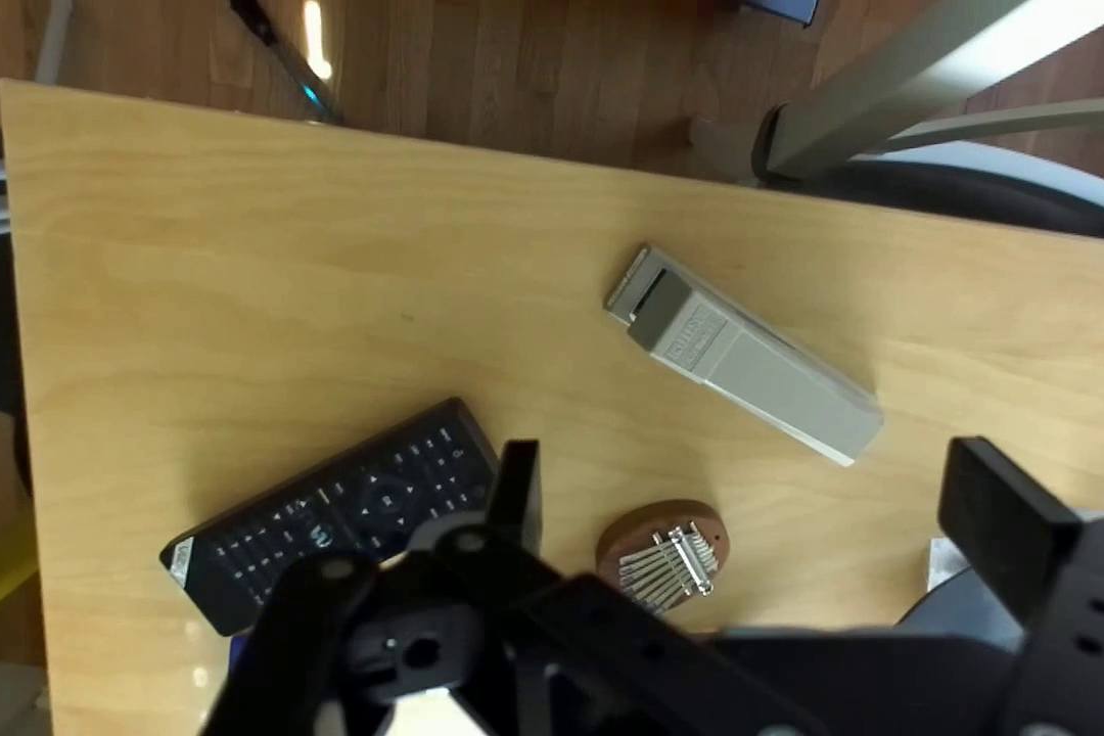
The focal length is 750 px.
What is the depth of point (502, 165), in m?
0.334
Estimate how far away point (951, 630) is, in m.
0.394
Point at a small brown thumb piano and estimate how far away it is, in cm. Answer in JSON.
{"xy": [667, 557], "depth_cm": 37.4}
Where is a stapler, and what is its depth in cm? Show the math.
Location: (767, 362)
Edges: (621, 279), (866, 446)
Apparent span = sqrt((866 - 621)^2 + (446 - 279)^2) = 297 px
Physical span: about 13.6 cm
Depth = focal length * physical span / apparent span = 750 * 13.6 / 297 = 34.3 cm
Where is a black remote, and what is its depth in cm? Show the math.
Location: (342, 517)
Edges: (188, 597), (489, 445)
Apparent span = sqrt((489 - 188)^2 + (597 - 445)^2) = 337 px
Physical span: about 16.3 cm
Depth = focal length * physical span / apparent span = 750 * 16.3 / 337 = 36.3 cm
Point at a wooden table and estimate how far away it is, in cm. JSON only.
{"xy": [250, 255], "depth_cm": 34.0}
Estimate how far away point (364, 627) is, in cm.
10.1
